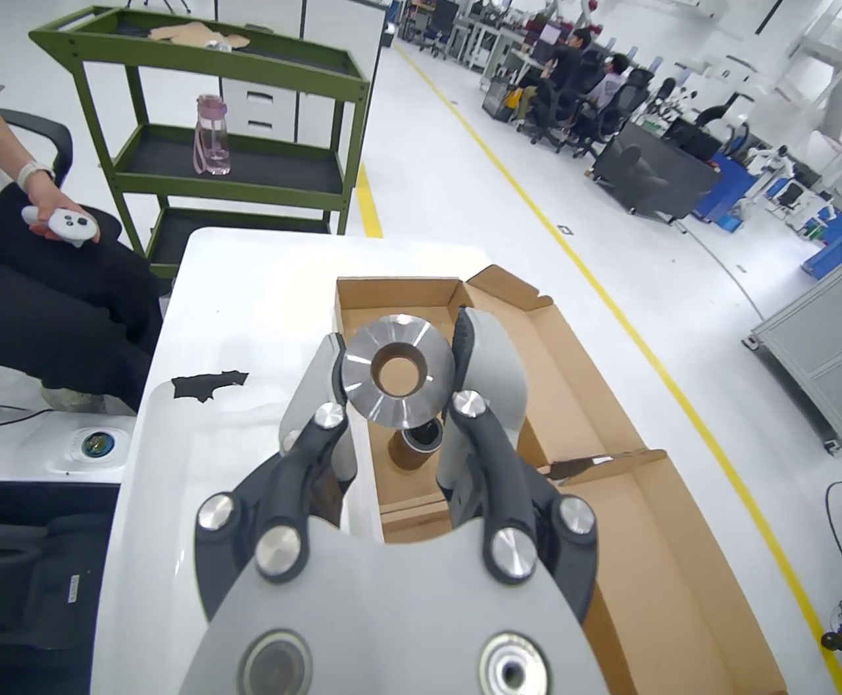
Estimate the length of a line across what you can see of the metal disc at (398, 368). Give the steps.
Physical size ~ 4.0 cm
Endpoints: (384, 425), (412, 316)
Size in pixels = sqrt((412 - 384)**2 + (425 - 316)**2) = 113 px
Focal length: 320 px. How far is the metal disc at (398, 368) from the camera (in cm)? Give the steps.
Depth = focal length * physical size / size in pixels = 320 * 4.0 / 113 = 11.3 cm
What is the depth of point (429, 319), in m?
0.545
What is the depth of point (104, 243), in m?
0.540
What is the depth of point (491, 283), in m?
0.550
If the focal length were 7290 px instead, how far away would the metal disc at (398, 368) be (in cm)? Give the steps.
Depth = focal length * physical size / size in pixels = 7290 * 4.0 / 113 = 258.1 cm
